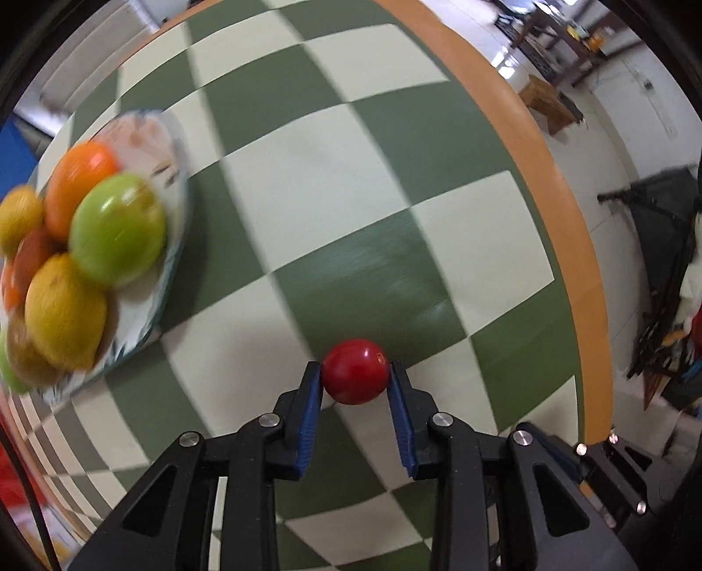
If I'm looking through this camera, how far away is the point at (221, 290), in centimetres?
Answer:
Roughly 13.1 centimetres.
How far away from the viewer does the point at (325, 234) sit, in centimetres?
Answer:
Roughly 13.2 centimetres.
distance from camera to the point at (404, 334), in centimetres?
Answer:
Roughly 13.6 centimetres.
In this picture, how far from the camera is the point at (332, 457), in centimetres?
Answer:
Roughly 13.7 centimetres.
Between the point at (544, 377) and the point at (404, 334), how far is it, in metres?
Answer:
Roughly 0.108 metres.
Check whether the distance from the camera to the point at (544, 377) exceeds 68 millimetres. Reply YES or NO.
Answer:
YES.
